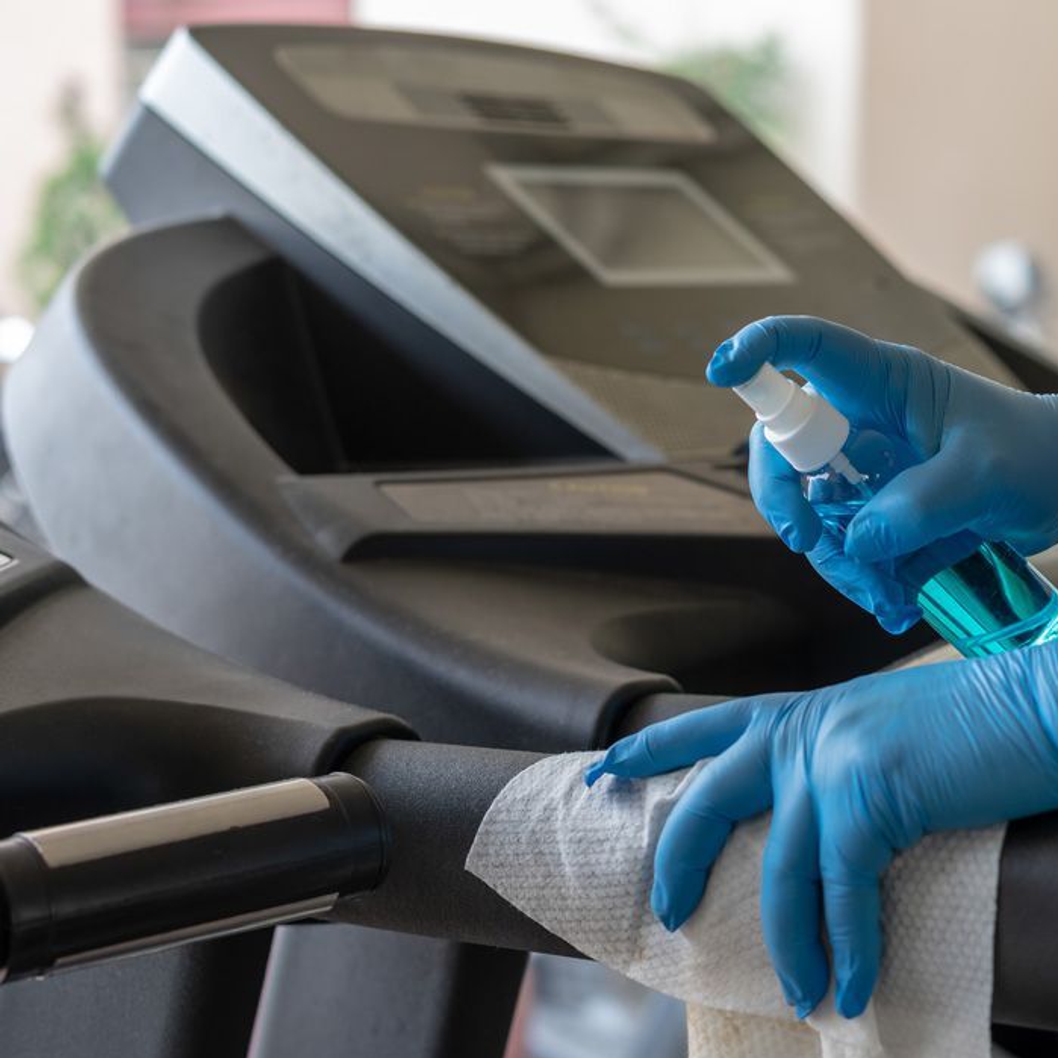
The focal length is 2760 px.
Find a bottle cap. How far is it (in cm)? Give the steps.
Pixel: (795, 418)
Edges: (751, 377), (834, 456)
Span in pixels = sqrt((834 - 751)^2 + (456 - 377)^2) = 115 px
Actual span ≈ 4.0 cm
Distance from the camera = focal length * actual span / span in pixels = 2760 * 4.0 / 115 = 96.0 cm
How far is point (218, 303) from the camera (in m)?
1.387
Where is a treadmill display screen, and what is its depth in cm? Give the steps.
Pixel: (639, 224)
Edges: (491, 176), (790, 273)
Span in pixels = sqrt((790 - 491)^2 + (273 - 176)^2) = 314 px
Actual span ≈ 17.5 cm
Distance from the camera = focal length * actual span / span in pixels = 2760 * 17.5 / 314 = 153.8 cm
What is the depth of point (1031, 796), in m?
0.889
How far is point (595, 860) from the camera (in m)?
0.911
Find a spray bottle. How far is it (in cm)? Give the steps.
Pixel: (948, 581)
Edges: (745, 382), (1042, 642)
Span in pixels = sqrt((1042 - 745)^2 + (642 - 382)^2) = 395 px
Actual span ≈ 14.8 cm
Distance from the camera = focal length * actual span / span in pixels = 2760 * 14.8 / 395 = 103.4 cm
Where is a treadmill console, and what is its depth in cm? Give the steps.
Pixel: (513, 221)
Edges: (144, 100), (1004, 373)
Span in pixels = sqrt((1004 - 144)^2 + (373 - 100)^2) = 902 px
Actual span ≈ 48.3 cm
Distance from the camera = focal length * actual span / span in pixels = 2760 * 48.3 / 902 = 147.8 cm
